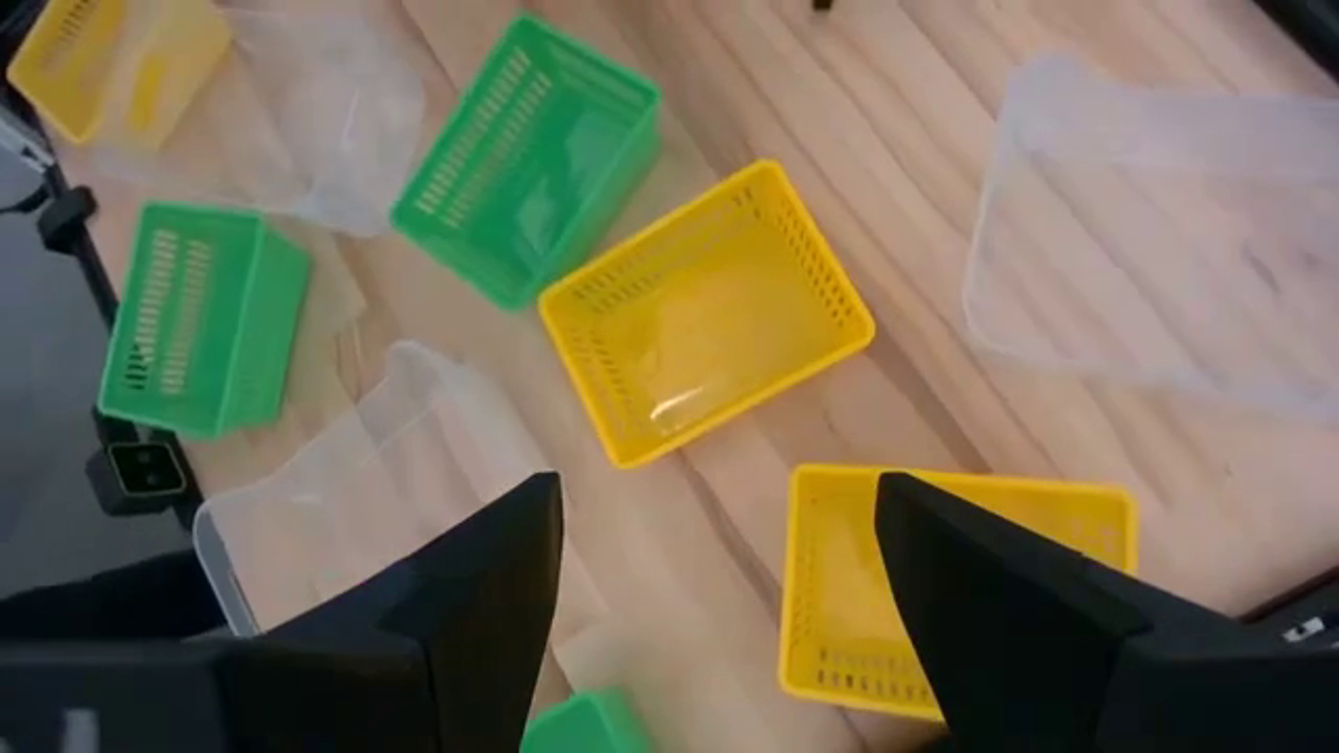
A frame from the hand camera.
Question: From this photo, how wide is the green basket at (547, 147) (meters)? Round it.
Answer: Approximately 0.12 metres.

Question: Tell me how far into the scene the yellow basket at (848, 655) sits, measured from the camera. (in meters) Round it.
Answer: 0.37 metres from the camera.

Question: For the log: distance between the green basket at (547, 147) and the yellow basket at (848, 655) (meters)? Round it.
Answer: Straight line: 0.37 metres.

